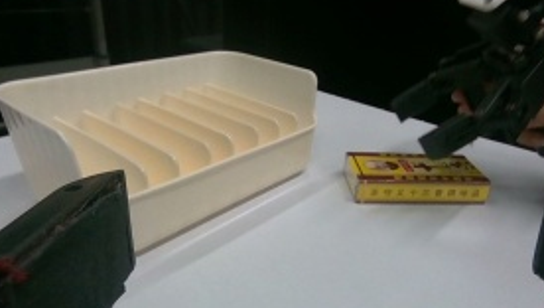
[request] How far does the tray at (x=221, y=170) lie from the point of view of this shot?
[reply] 31.7 cm.
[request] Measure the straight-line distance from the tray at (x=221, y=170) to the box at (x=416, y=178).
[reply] 17.1 cm.
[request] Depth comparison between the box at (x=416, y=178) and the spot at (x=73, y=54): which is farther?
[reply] The spot at (x=73, y=54).
